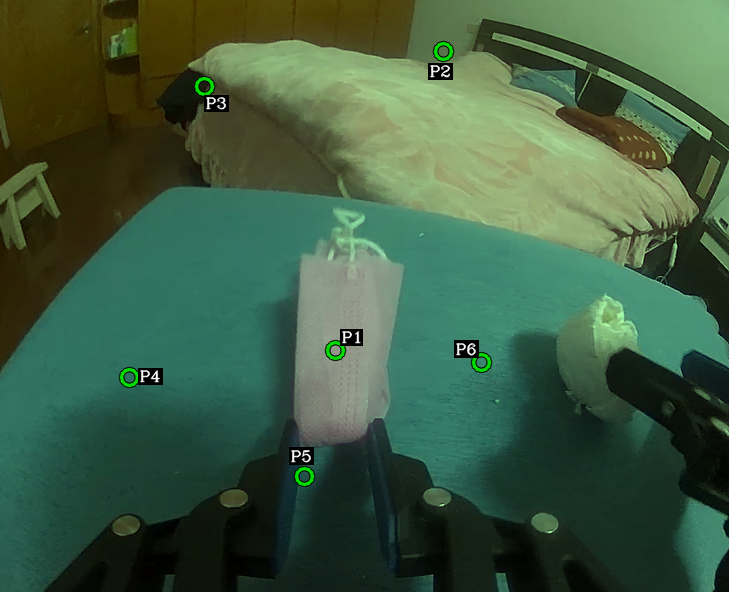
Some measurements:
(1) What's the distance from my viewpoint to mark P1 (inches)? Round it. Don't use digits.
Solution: five inches
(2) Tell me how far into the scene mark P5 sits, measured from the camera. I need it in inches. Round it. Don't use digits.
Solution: five inches
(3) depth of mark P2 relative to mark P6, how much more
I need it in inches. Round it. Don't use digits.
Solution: ninety-three inches
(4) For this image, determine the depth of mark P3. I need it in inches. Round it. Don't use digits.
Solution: forty-three inches
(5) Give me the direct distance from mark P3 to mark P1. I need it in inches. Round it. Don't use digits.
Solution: fifty-six inches
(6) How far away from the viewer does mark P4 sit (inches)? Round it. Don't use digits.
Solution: five inches
